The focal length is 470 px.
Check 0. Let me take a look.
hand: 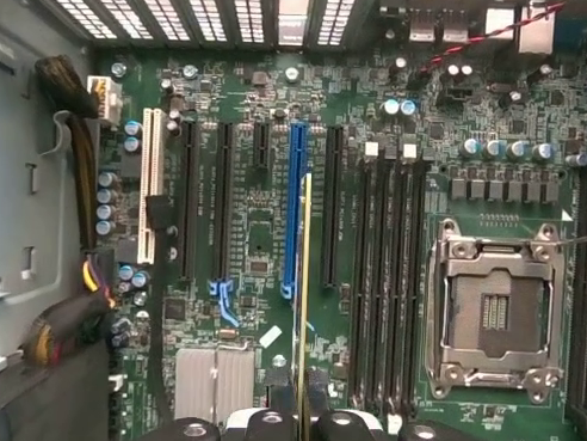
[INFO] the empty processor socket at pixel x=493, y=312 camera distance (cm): 27.3
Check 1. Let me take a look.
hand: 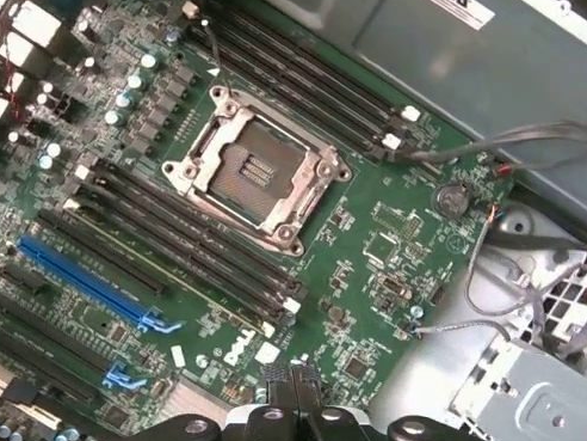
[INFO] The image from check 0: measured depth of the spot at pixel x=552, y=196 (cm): 26.9
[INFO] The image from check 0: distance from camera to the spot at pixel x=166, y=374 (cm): 27.0
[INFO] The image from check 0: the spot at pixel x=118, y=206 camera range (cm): 26.7
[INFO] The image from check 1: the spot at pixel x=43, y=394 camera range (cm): 27.6
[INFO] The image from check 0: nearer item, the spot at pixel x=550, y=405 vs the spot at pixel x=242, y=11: spot at pixel x=242, y=11
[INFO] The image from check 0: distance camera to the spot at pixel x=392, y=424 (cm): 25.8
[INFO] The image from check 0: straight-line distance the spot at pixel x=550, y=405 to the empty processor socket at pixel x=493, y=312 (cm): 6.4
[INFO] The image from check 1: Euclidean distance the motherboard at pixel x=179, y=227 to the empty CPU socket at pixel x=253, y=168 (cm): 5.9
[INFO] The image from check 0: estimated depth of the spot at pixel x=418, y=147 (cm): 27.2
